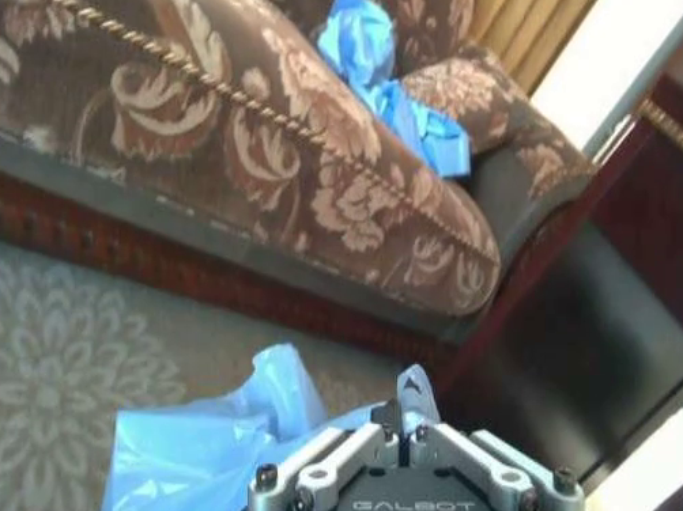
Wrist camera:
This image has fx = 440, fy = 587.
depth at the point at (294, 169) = 0.757 m
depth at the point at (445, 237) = 1.006 m
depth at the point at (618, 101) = 2.167 m
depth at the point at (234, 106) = 0.675 m
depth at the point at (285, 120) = 0.723 m
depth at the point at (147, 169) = 0.658 m
